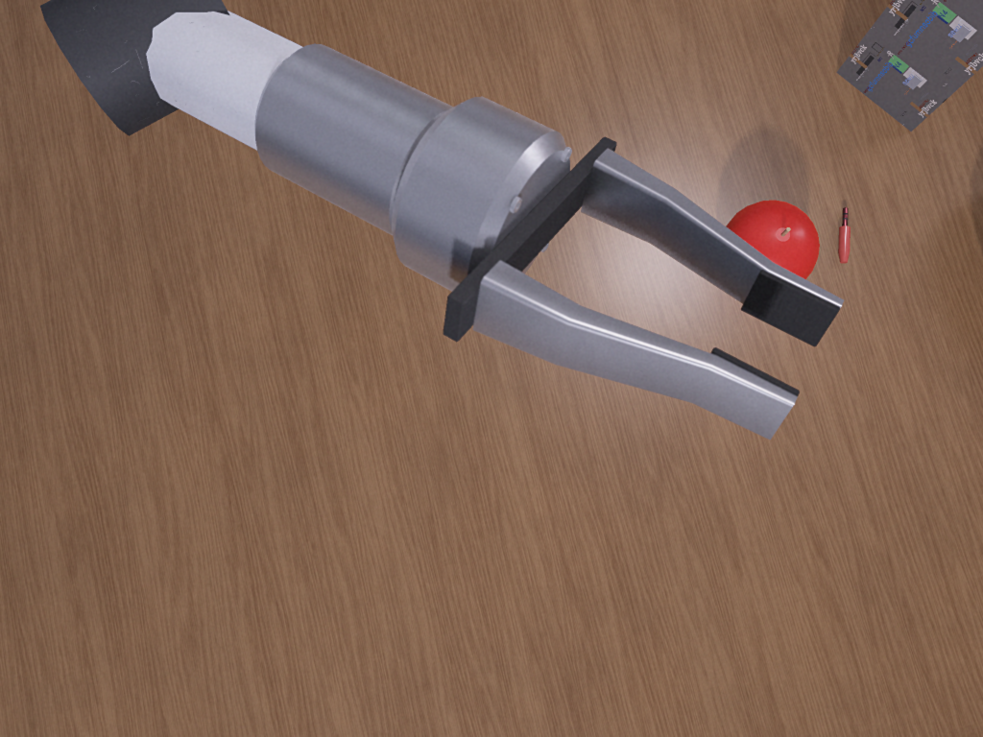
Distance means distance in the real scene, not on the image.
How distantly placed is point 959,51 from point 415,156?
40.0 cm

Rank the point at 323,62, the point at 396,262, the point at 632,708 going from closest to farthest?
1. the point at 323,62
2. the point at 632,708
3. the point at 396,262

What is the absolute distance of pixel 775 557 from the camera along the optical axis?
1.785 ft

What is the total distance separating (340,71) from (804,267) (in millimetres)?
342

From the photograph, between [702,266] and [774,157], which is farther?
[774,157]

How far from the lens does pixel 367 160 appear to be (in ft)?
0.93

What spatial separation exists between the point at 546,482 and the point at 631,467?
0.06 m

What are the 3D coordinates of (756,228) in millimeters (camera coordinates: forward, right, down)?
(524, 163, -86)

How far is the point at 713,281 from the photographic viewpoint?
0.30m

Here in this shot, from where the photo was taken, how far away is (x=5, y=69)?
0.60m

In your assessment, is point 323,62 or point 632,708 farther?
point 632,708

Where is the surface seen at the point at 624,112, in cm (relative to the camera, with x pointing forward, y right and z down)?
(59.4, 9.3, -17.8)

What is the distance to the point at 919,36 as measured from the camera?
0.52 meters

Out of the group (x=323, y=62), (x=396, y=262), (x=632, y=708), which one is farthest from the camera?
(x=396, y=262)

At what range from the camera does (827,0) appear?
1.987 ft

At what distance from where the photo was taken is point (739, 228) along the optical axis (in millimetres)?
531

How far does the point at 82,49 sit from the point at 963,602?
567 millimetres

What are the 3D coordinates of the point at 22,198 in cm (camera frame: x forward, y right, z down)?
(58.8, -32.4, -11.8)

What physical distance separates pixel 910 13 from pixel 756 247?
0.16m

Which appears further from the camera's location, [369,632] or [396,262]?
[396,262]

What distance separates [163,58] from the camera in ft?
1.02

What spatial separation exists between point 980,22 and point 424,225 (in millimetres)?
390

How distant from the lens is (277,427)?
1.840 ft
